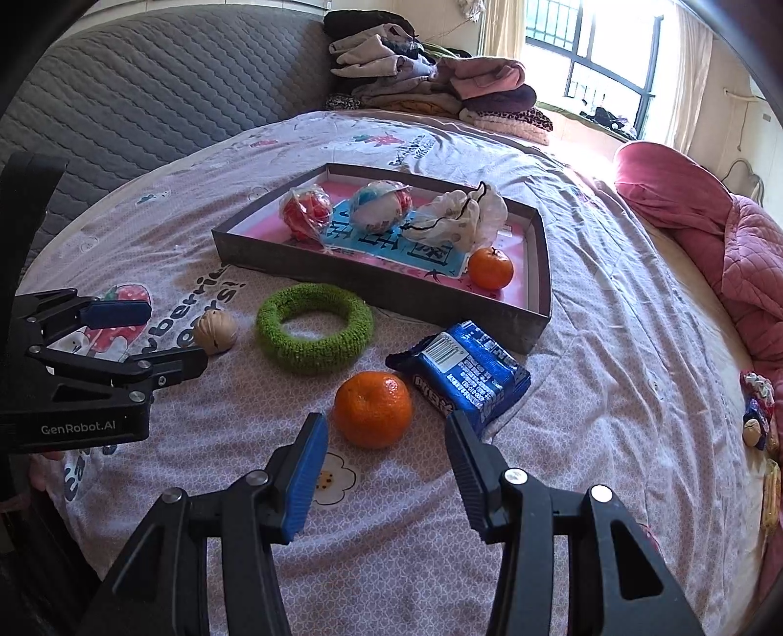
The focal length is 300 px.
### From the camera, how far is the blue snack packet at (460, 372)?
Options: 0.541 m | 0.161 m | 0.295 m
0.161 m

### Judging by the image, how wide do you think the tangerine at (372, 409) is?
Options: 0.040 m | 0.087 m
0.040 m

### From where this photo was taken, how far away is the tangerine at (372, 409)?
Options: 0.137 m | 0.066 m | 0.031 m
0.137 m

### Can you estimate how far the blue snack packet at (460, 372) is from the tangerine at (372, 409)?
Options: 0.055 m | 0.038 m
0.055 m

